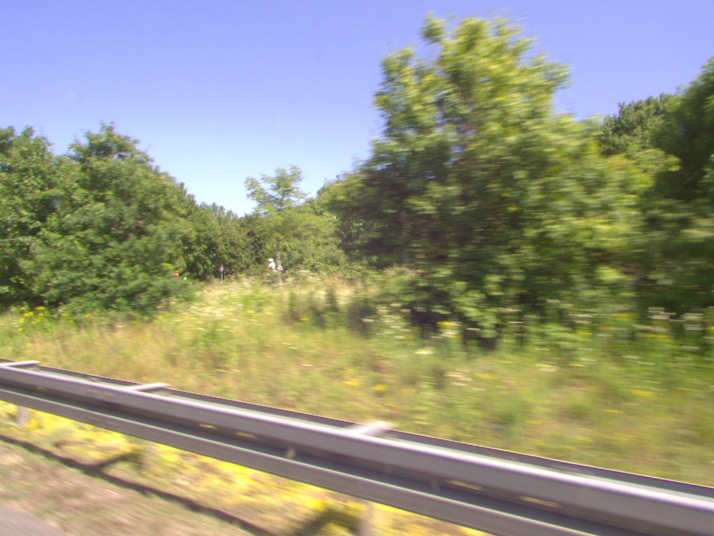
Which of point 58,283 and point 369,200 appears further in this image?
point 58,283

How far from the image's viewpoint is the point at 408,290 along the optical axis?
710 centimetres

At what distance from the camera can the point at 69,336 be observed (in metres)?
9.30

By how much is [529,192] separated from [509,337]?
173cm

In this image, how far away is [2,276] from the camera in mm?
13020

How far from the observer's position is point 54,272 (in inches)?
449

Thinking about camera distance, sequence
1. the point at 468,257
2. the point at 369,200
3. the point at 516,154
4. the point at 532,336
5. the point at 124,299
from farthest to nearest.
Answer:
the point at 124,299, the point at 369,200, the point at 468,257, the point at 516,154, the point at 532,336

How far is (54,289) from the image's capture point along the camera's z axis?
11.0 meters

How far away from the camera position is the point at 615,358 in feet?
18.1

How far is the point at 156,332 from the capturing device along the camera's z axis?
8.92 metres

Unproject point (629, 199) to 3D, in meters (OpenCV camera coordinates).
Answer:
(3.54, -0.85, 6.39)

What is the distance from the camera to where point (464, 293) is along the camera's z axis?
6862 millimetres

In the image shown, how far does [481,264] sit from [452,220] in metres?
0.73

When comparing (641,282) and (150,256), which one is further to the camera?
(150,256)

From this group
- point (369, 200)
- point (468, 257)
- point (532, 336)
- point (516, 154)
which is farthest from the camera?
point (369, 200)

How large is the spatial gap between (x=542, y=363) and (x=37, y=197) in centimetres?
1231

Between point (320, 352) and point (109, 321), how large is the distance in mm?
5093

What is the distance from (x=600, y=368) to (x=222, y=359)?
496 cm

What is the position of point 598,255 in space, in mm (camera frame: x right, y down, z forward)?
(3546, -179, 7192)

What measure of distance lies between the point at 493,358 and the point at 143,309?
831cm

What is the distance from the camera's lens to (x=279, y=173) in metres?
18.8

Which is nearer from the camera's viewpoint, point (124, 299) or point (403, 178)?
point (403, 178)

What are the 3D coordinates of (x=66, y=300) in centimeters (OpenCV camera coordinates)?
(-678, 73, 1166)
